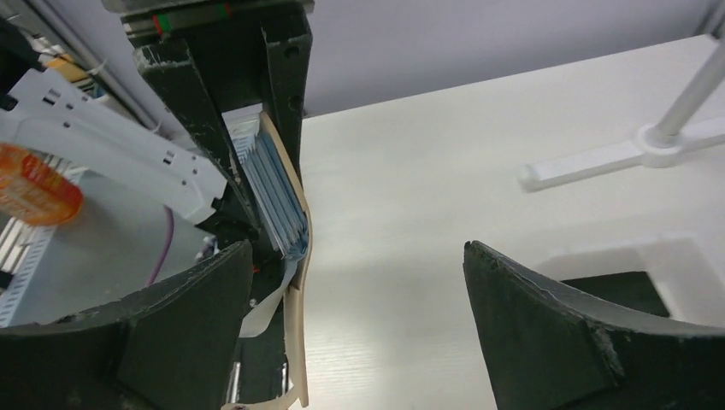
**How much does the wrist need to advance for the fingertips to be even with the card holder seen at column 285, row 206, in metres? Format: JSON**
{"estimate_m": 0.043}

